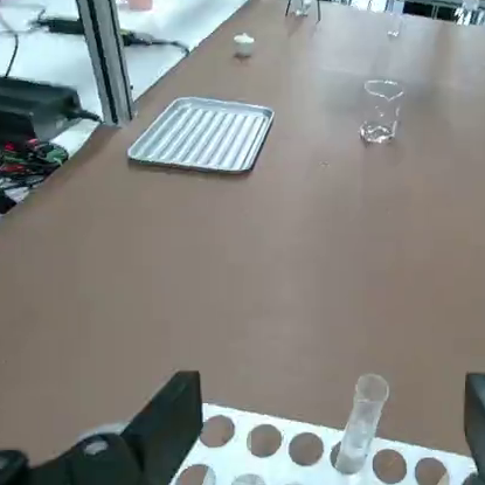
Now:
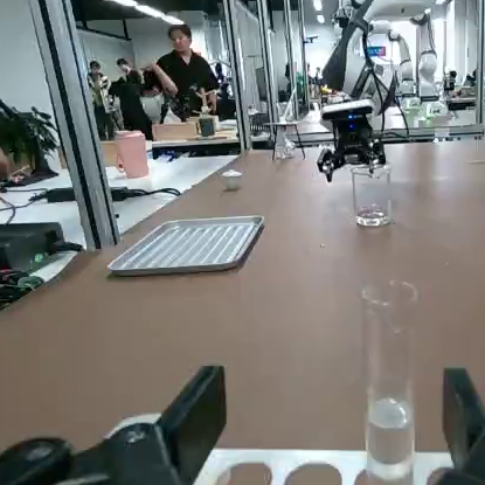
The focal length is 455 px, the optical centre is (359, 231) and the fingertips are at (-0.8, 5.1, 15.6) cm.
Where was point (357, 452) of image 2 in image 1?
[336, 430]
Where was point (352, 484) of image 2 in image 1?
[329, 453]
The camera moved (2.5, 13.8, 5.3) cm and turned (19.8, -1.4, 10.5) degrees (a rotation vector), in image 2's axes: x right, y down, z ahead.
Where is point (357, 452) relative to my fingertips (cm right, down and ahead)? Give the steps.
Same point in image 1: (336, 430)
Lens distortion: small
Corrected for the turn = (336, 430) rotated by (-19.8, 1.4, -10.5) degrees = (406, 661)
Shift in y = 661 - 452 = 209 px
Pixels from centre = 661 - 231 = 430 px
Depth = (focal length * move down - pixels from centre * move ahead) / shift = (455 * 13.8 - 430 * 5.3) / 209 = (6279 - 2279) / 209 = 4000 / 209 = 19.1 cm
Right of the camera = (x - centre x) * depth / focal length = (357 - 359) * 19.1 / 455 = -0.1 cm
Down from the camera = (y - centre y) * depth / focal length = (452 - 231) * 19.1 / 455 = 9.3 cm
From the fingertips = (right, down, depth) - fingertips = (-0.1, 9.3, 19.1) - (-0.8, 5.1, 15.6) = (0.7, 4.2, 3.5) cm
Between the fingers? no
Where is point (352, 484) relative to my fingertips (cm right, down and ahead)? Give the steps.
Same point in image 1: (329, 453)
Lens distortion: small
Corrected for the turn = (329, 453) rotated by (-19.8, 1.4, -10.5) degrees = (403, 699)
Shift in y = 699 - 484 = 215 px
Pixels from centre = 699 - 231 = 468 px
Depth = (focal length * move down - pixels from centre * move ahead) / shift = (455 * 13.8 - 468 * 5.3) / 215 = (6279 - 2480.4) / 215 = 3798.6 / 215 = 17.7 cm
Right of the camera = (x - centre x) * depth / focal length = (352 - 359) * 17.7 / 455 = -0.3 cm
Down from the camera = (y - centre y) * depth / focal length = (484 - 231) * 17.7 / 455 = 9.8 cm
From the fingertips = (right, down, depth) - fingertips = (-0.3, 9.8, 17.7) - (-0.8, 5.1, 15.6) = (0.5, 4.7, 2.1) cm
Between the fingers? no
